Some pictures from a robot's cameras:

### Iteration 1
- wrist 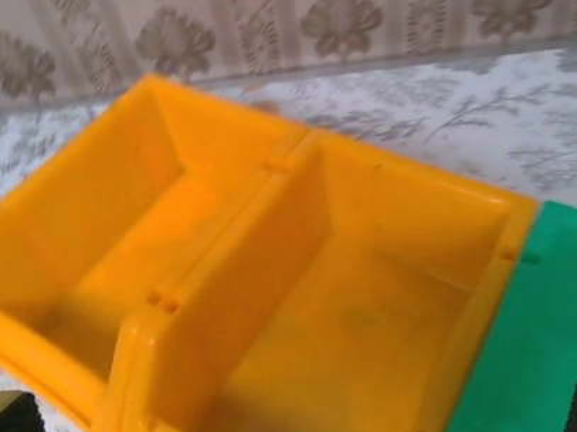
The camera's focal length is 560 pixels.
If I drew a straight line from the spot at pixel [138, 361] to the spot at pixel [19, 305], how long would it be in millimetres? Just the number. 119

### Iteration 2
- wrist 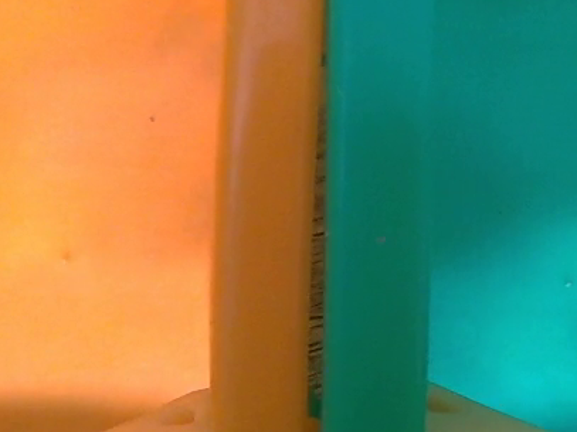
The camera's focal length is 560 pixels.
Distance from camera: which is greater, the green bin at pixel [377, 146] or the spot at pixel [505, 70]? spot at pixel [505, 70]

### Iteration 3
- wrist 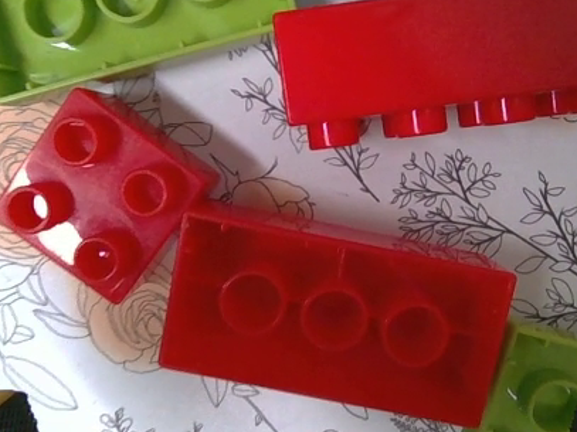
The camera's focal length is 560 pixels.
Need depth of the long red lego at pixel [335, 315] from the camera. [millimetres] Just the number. 106
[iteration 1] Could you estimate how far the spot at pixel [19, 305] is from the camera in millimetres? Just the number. 310
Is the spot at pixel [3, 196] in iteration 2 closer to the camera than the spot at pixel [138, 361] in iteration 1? Yes

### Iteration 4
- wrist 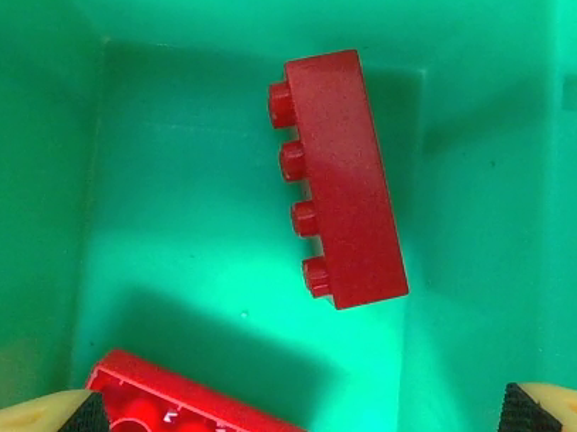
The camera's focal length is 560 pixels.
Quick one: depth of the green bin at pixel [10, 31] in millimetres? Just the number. 107
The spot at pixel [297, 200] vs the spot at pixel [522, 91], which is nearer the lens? spot at pixel [522, 91]
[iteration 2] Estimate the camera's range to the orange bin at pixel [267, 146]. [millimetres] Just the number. 56

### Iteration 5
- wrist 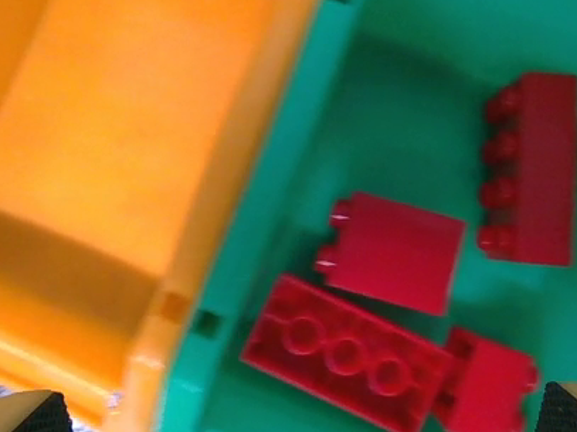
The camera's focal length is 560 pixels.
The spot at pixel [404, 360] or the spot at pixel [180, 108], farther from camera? spot at pixel [180, 108]
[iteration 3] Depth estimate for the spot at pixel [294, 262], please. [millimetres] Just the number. 107
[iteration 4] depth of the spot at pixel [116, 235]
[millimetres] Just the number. 165
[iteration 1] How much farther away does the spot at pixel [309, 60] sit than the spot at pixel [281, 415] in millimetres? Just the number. 204
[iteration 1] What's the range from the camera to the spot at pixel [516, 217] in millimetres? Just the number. 242
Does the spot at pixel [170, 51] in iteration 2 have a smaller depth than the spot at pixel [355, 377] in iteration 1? Yes
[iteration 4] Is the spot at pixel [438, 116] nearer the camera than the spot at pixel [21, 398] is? No
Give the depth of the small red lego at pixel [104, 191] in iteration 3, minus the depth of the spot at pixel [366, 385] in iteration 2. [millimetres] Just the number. 56
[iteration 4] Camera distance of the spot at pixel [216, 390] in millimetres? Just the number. 166
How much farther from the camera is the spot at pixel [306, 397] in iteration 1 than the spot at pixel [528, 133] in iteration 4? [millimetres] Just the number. 176
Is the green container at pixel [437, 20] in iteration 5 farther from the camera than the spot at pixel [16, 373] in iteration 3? Yes
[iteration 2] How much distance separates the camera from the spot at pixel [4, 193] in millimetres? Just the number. 136
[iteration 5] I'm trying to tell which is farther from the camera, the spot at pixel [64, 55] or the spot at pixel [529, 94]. spot at pixel [64, 55]
